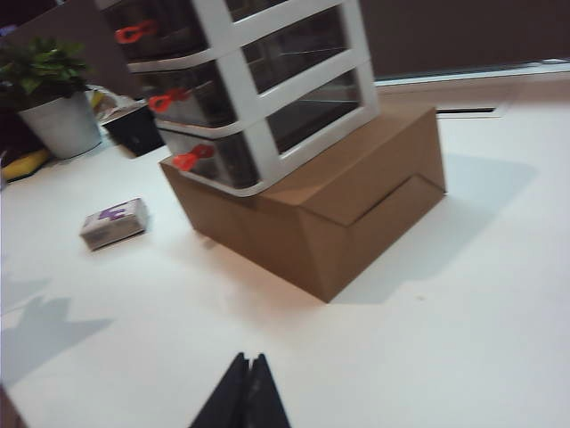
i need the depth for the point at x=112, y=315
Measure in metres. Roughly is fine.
0.39
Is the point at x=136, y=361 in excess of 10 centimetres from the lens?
Yes.
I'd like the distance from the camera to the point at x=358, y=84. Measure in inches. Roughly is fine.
14
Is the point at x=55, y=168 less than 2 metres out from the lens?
Yes.
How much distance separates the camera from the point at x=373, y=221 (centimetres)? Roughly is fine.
34
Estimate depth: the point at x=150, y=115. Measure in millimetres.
1003
